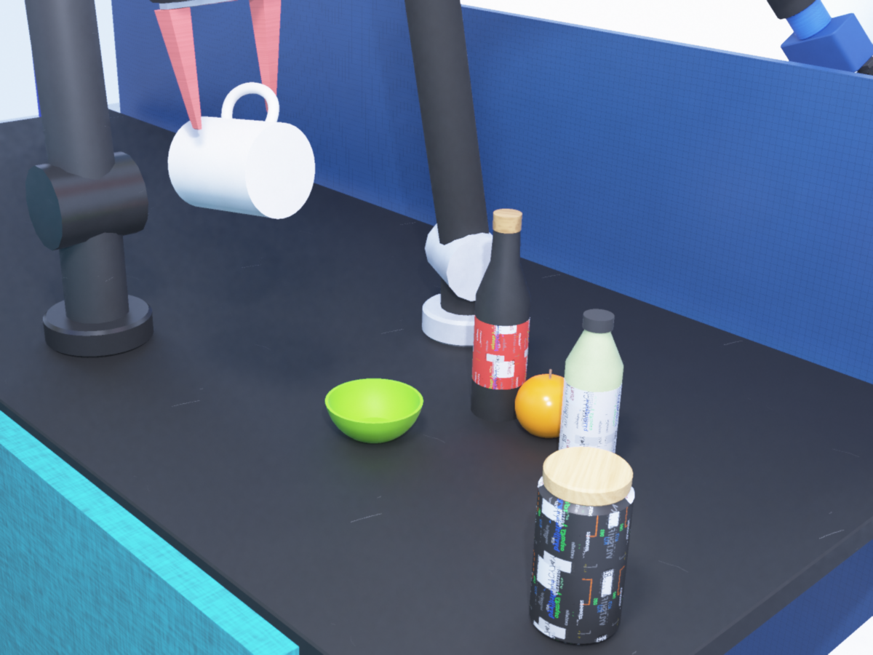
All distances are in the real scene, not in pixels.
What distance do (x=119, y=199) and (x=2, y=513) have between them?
0.64 meters

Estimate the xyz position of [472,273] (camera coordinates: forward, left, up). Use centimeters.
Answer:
(143.0, -4.4, 6.7)

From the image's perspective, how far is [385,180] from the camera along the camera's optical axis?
202.6 centimetres

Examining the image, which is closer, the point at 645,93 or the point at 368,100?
the point at 645,93

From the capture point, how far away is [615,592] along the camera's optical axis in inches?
36.39

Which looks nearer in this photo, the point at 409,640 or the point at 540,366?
the point at 409,640

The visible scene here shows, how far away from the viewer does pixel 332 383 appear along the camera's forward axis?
135.9 cm

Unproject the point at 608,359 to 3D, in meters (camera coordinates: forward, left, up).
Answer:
(1.123, -0.166, -0.031)

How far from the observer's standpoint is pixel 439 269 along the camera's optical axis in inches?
57.14

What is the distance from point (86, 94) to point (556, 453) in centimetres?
72.8

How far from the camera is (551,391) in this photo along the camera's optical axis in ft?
4.01

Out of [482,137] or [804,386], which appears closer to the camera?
[804,386]

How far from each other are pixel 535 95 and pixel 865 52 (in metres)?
0.47

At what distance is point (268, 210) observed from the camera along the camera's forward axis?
1.06 m

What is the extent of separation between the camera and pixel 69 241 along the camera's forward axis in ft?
4.44

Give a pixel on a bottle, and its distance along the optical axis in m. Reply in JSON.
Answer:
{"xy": [500, 324], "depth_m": 1.238}

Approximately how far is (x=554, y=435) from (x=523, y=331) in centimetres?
11.6

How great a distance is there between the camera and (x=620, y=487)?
0.89 metres
